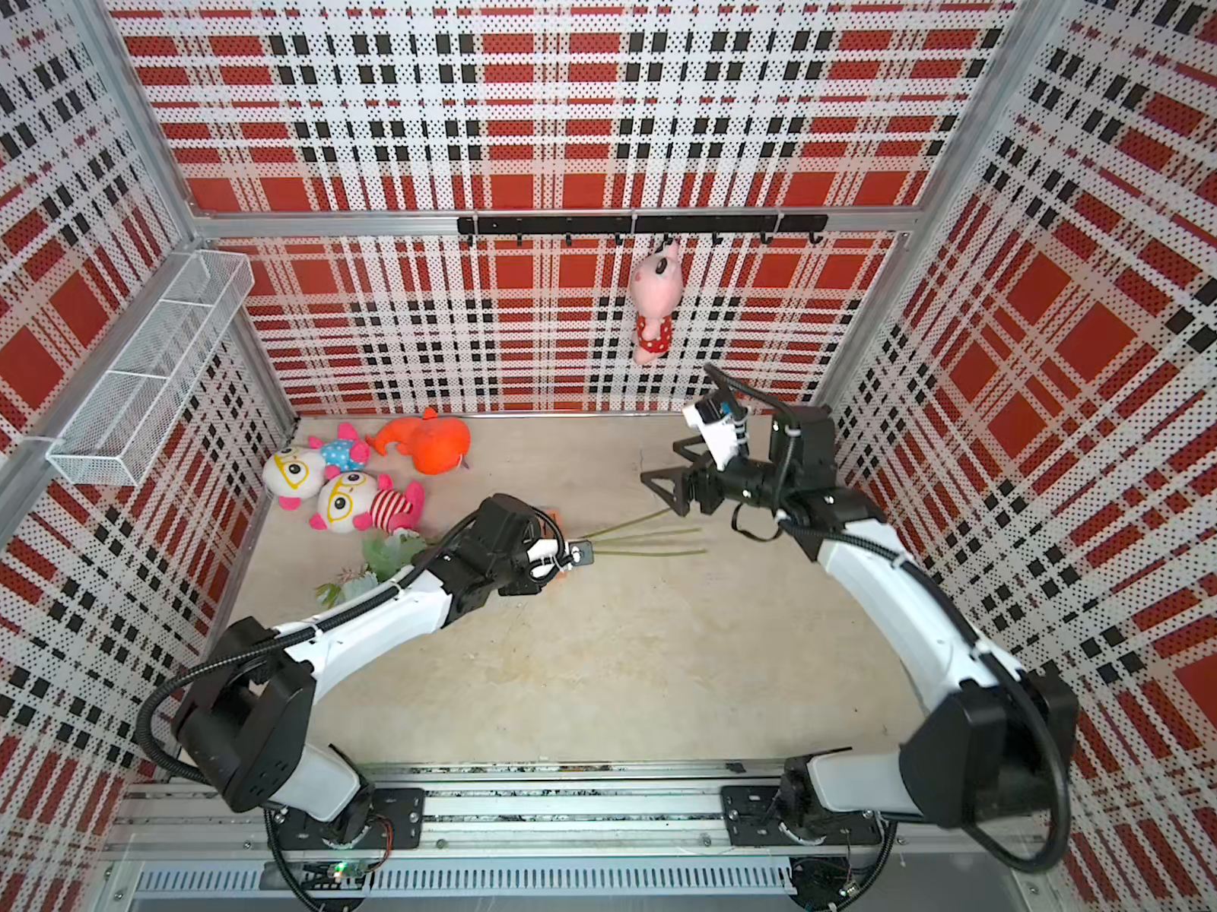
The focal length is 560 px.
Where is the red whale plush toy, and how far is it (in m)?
(435, 443), 1.098 m
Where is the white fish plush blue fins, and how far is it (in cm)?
(291, 472), 104.6 cm
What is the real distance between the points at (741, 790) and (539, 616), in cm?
38.0
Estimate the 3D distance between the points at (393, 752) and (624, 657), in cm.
37.8
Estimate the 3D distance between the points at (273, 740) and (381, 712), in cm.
46.2
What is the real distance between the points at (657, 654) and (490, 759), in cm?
30.6
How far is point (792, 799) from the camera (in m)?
0.664
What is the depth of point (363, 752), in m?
0.814
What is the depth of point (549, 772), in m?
0.813
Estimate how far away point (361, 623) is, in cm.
51.0
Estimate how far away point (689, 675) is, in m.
0.880
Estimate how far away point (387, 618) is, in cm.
53.7
